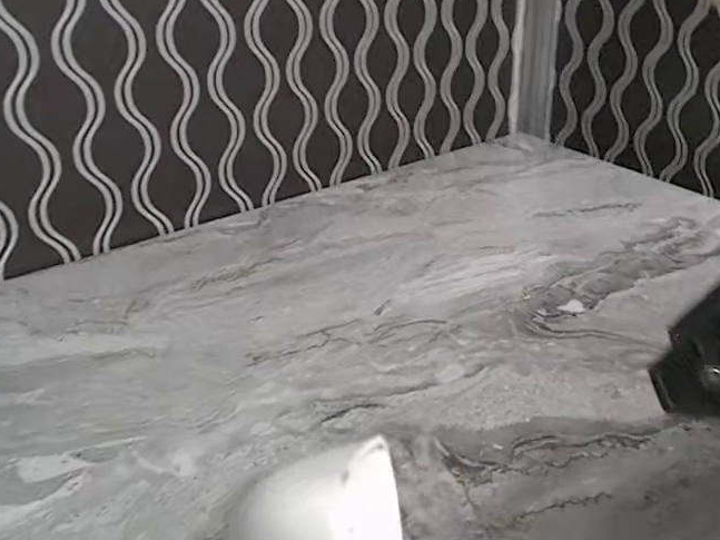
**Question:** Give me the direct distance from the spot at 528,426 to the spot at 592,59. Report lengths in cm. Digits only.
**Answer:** 59.7

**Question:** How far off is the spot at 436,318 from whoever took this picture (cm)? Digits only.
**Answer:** 55.0

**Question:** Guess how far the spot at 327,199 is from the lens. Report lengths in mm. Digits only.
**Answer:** 751

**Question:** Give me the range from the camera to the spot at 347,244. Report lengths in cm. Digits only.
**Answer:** 66.3

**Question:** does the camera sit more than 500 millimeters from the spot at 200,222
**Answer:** yep

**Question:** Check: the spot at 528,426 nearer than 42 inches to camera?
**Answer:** yep

